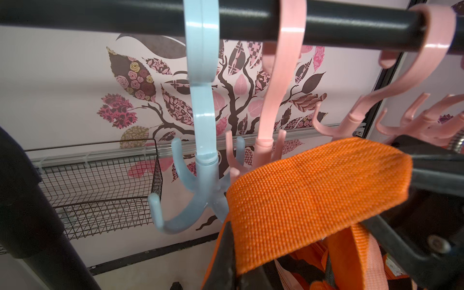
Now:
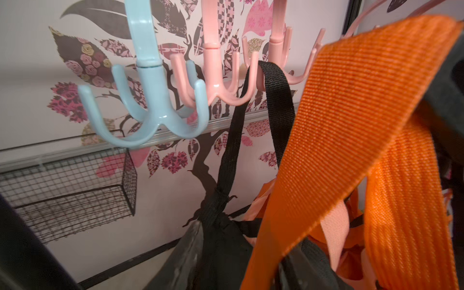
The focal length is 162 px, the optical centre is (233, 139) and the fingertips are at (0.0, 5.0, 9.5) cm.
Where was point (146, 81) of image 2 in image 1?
[201, 172]
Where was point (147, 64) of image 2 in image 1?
[206, 162]
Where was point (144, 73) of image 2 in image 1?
[202, 168]
